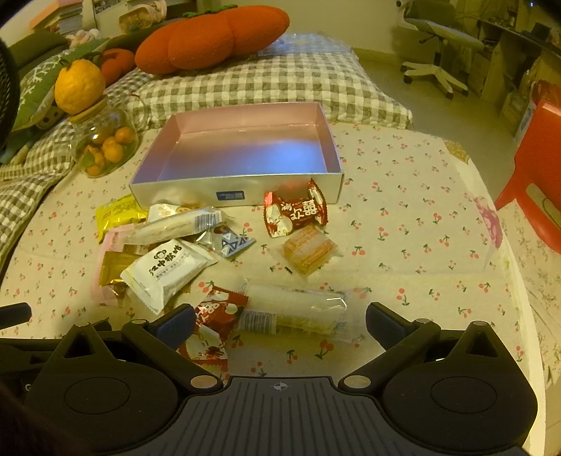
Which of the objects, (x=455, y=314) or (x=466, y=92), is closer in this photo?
(x=455, y=314)

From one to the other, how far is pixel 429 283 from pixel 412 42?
90.87 inches

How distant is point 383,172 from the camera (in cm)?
34.3

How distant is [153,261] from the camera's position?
0.24 m

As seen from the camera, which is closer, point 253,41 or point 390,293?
point 390,293

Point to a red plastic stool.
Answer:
(540,155)

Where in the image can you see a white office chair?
(441, 36)

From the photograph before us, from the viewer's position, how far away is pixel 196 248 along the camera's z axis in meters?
0.26

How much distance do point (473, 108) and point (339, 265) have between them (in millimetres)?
1914

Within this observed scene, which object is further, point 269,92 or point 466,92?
point 466,92

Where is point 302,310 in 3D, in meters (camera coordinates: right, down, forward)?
(0.018, 0.058, 0.215)

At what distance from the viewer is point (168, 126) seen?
1.223 feet

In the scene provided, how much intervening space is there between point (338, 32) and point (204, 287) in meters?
2.31

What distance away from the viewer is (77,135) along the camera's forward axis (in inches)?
13.21

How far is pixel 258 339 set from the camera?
215 millimetres

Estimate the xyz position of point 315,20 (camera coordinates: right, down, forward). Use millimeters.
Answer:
(274, -1808, 1560)

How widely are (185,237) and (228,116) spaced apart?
0.25m

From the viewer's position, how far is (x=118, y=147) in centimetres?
38.1

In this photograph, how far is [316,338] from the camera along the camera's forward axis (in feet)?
0.70

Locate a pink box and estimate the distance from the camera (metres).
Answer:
(241, 155), 0.375 metres
